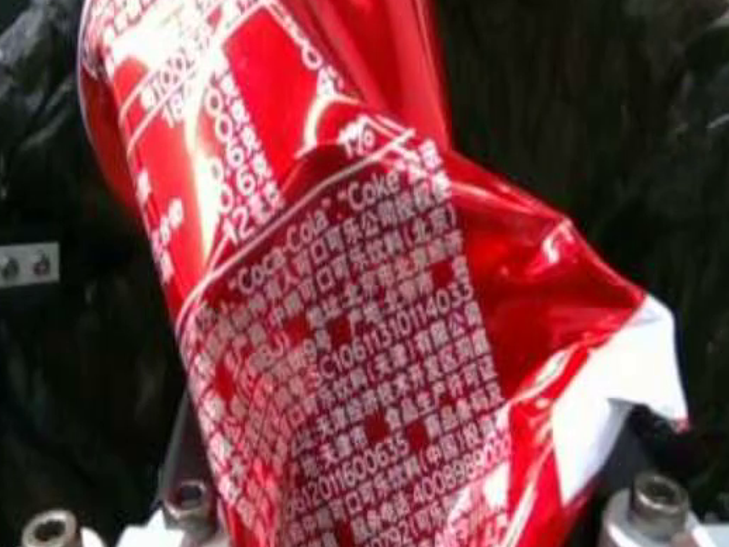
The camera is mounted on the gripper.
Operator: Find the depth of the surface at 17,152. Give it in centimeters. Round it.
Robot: Roughly 21 cm from the viewpoint.
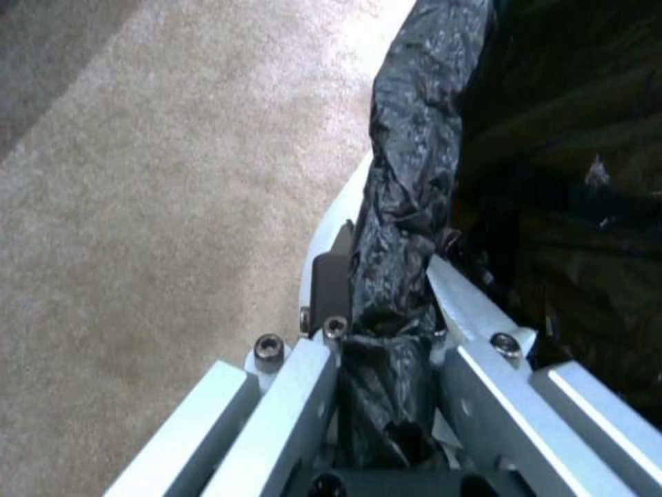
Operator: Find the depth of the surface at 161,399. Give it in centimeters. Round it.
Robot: Roughly 40 cm from the viewpoint.
